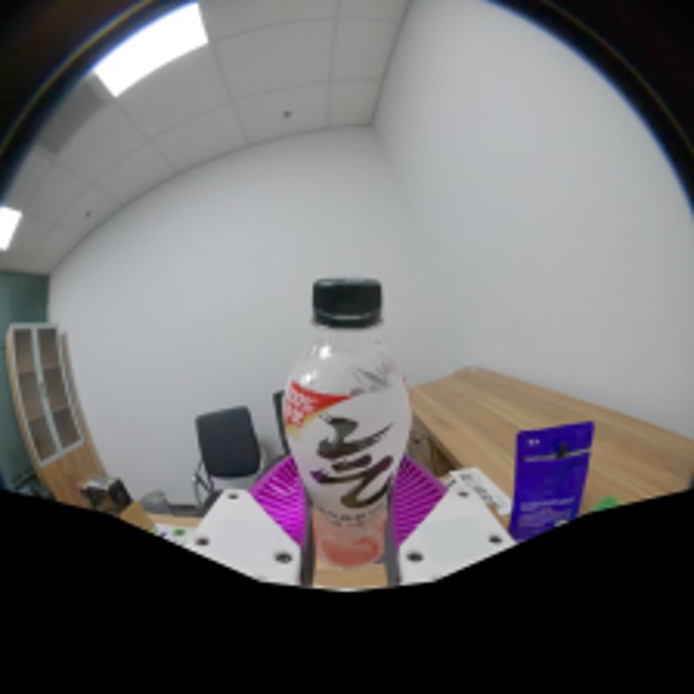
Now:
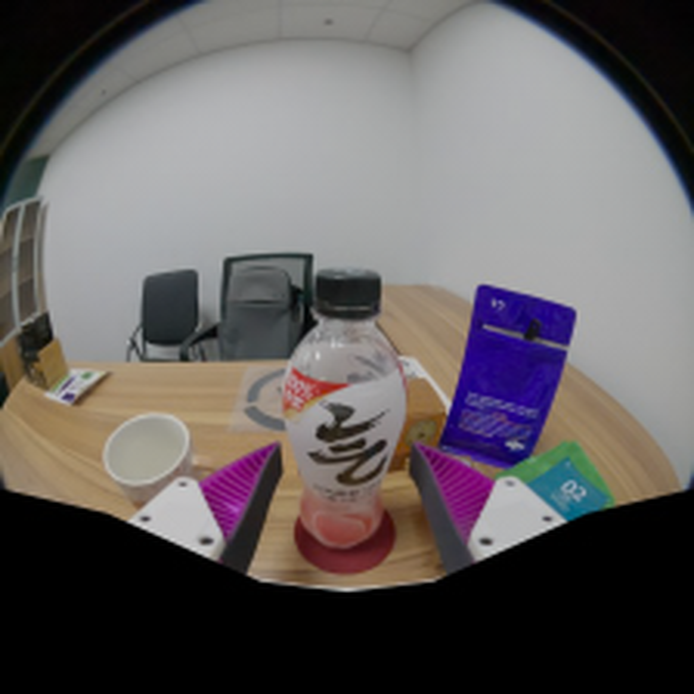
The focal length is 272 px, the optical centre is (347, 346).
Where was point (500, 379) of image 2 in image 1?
[543, 488]
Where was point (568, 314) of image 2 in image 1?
[588, 427]
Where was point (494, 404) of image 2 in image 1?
[541, 504]
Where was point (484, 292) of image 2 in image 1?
[523, 436]
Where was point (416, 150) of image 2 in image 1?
[417, 236]
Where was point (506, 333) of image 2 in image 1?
[543, 458]
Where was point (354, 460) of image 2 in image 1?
moved
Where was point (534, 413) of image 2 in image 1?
[572, 500]
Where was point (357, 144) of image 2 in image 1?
[363, 249]
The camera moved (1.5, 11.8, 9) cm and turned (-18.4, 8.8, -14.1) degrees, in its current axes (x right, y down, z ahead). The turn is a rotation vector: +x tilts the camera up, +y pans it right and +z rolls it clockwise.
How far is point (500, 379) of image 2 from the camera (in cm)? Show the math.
In image 1: (543, 488)
Lens distortion: too large to triangulate
Estimated depth ~ 25.6 cm
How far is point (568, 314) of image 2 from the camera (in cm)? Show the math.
In image 1: (588, 427)
Lens distortion: too large to triangulate
Estimated depth ~ 20.3 cm
